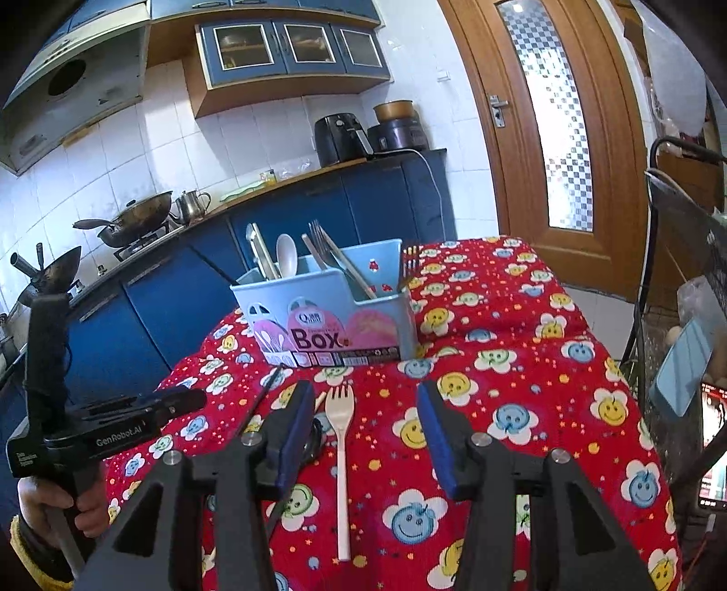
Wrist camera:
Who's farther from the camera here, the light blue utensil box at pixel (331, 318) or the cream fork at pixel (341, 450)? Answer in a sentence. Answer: When the light blue utensil box at pixel (331, 318) and the cream fork at pixel (341, 450) are compared by camera distance, the farther is the light blue utensil box.
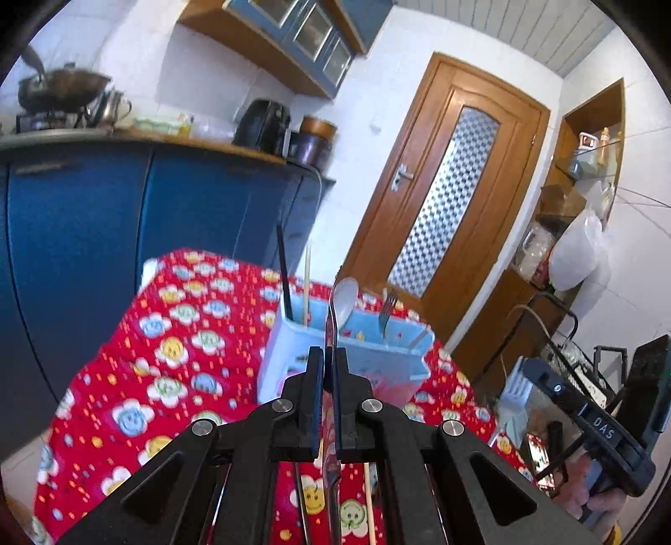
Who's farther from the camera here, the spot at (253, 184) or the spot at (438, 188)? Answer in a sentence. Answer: When the spot at (253, 184) and the spot at (438, 188) are compared by camera distance, the farther is the spot at (438, 188).
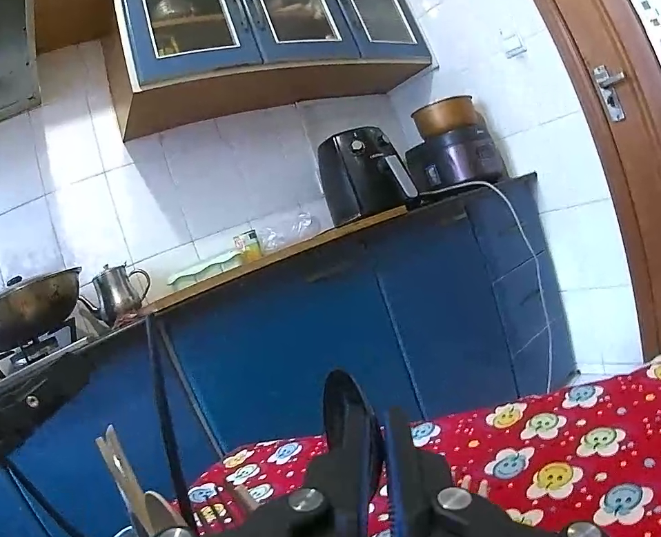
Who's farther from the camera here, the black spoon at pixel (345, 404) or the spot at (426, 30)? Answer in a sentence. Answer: When the black spoon at pixel (345, 404) and the spot at (426, 30) are compared by camera distance, the farther is the spot at (426, 30).
